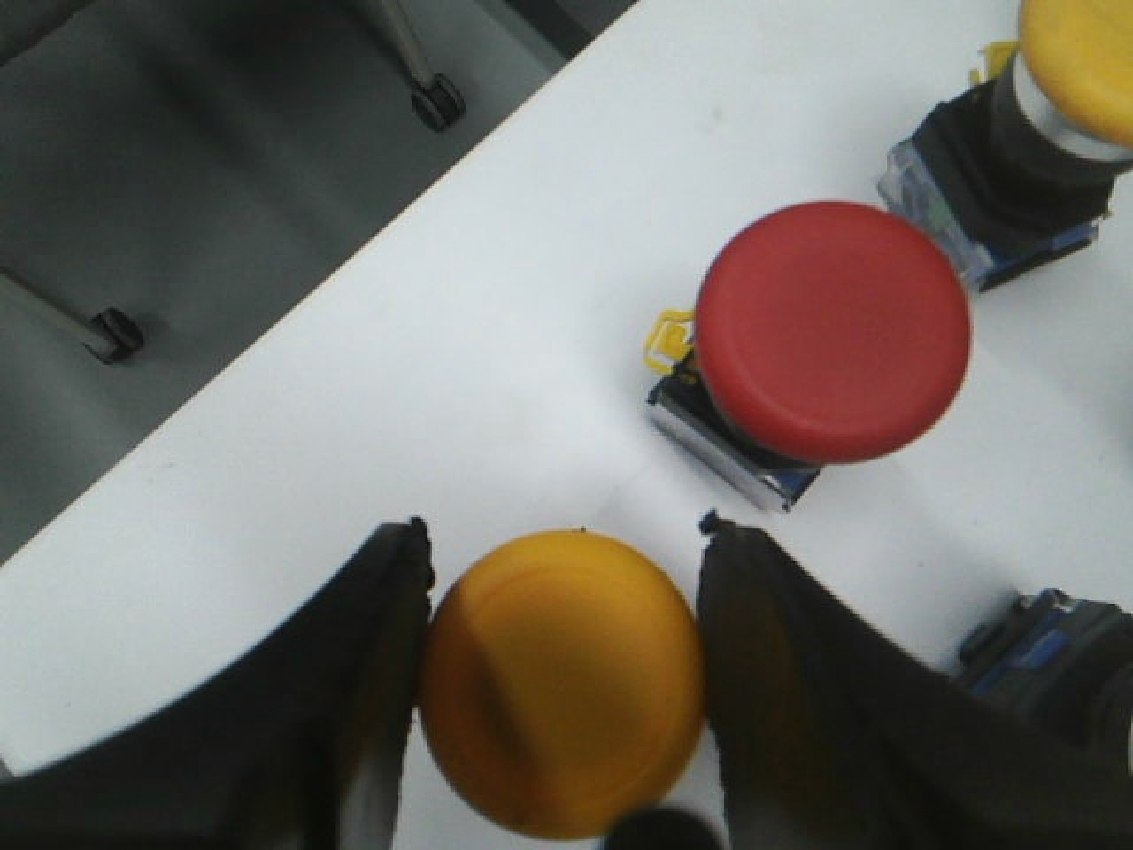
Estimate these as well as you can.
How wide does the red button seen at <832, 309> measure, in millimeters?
about 37 millimeters
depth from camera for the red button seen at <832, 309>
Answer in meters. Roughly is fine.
about 0.12 meters
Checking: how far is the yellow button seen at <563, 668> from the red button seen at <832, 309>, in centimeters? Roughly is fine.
about 6 centimeters
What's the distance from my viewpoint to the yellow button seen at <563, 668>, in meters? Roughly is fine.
about 0.11 meters
